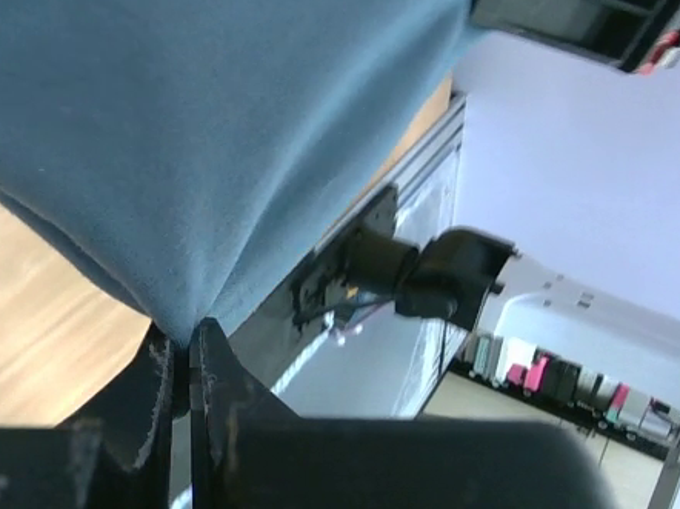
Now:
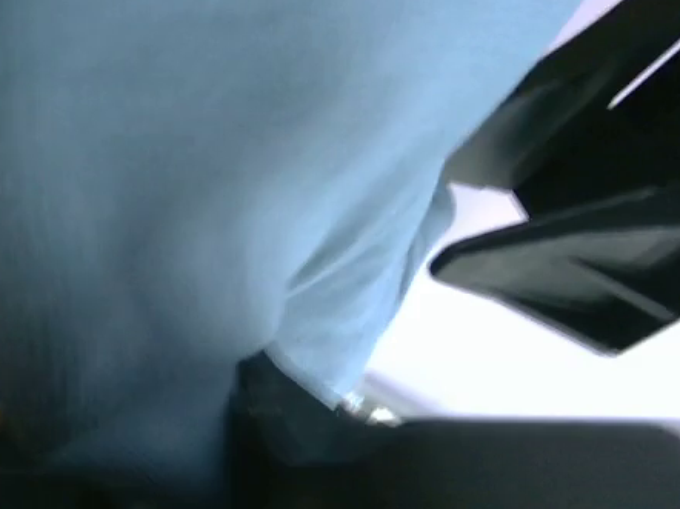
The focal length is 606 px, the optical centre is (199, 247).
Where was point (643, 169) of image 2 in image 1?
out of view
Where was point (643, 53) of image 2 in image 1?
out of view
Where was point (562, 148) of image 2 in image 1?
out of view
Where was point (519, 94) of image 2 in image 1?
out of view
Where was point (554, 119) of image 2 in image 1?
out of view
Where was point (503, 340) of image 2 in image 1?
[583, 180]
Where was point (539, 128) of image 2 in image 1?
out of view
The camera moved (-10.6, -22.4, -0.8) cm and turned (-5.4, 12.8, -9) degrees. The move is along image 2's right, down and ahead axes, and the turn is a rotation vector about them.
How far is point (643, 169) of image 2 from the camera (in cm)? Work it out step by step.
In image 1: out of view, so can't triangulate
Estimated depth ≈ 21.3 cm
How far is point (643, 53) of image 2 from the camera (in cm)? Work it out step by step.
In image 1: out of view, so can't triangulate
Estimated depth ≈ 20.7 cm
